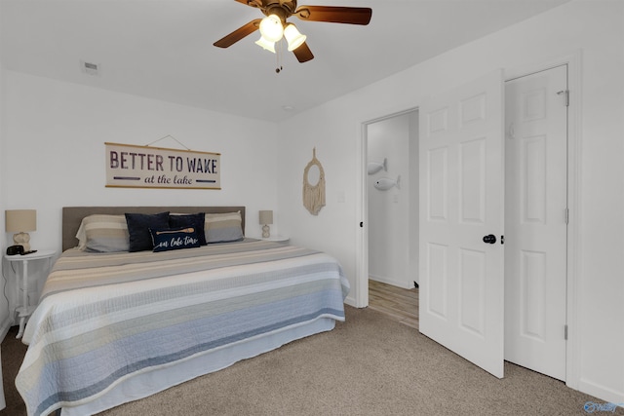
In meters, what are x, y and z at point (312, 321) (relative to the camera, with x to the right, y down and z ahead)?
(0.00, 0.95, 2.49)

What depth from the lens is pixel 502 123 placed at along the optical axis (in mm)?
1938

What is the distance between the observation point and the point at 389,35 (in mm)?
2230

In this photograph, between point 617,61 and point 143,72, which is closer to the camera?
point 617,61

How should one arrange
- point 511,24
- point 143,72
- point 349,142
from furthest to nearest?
point 349,142, point 143,72, point 511,24

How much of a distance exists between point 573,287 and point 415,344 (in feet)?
3.79

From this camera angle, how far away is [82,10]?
1.92 m

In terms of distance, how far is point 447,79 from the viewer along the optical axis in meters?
2.47

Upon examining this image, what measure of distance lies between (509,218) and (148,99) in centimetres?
385

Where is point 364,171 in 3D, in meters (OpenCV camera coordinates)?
(0.57, -0.39, 3.26)

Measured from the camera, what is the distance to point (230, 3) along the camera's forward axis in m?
1.86

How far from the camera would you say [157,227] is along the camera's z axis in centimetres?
303

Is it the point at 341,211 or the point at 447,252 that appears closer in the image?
the point at 447,252

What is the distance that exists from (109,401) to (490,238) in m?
2.52

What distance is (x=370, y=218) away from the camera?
15.2ft

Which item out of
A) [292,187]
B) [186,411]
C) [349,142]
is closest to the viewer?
[186,411]

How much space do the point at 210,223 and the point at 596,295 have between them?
3.42 m

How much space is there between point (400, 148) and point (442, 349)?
8.89 ft

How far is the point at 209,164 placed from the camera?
157 inches

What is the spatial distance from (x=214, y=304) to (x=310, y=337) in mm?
961

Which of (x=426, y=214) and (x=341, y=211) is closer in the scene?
(x=426, y=214)

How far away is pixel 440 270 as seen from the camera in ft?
7.91

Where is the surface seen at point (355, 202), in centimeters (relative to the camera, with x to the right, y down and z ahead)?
(48, -6, 331)
